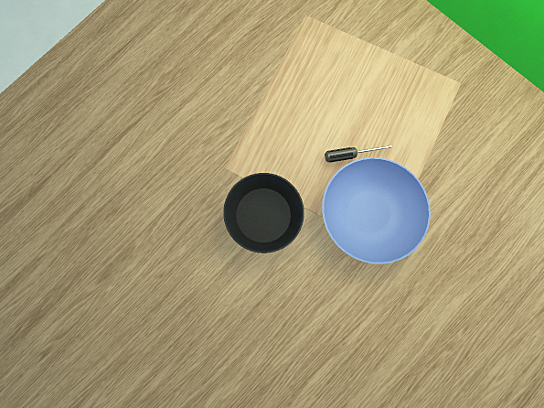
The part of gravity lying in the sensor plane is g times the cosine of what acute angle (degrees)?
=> 82
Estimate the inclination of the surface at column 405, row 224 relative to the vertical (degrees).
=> 53
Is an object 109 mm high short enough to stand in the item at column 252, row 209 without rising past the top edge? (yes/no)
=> no
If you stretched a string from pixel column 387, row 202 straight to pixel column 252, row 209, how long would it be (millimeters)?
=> 257
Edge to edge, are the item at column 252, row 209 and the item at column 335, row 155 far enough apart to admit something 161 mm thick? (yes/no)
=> no
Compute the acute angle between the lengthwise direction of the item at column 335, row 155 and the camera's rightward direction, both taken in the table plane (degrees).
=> 9
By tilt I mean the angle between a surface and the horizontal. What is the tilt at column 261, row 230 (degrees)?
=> 0
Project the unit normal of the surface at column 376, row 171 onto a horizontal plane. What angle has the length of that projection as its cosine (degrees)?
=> 46
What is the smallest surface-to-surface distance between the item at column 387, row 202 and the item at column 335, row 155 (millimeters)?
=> 25
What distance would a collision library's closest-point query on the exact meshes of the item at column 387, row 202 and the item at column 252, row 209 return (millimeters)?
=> 34
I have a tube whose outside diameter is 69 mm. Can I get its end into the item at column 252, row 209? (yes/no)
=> yes
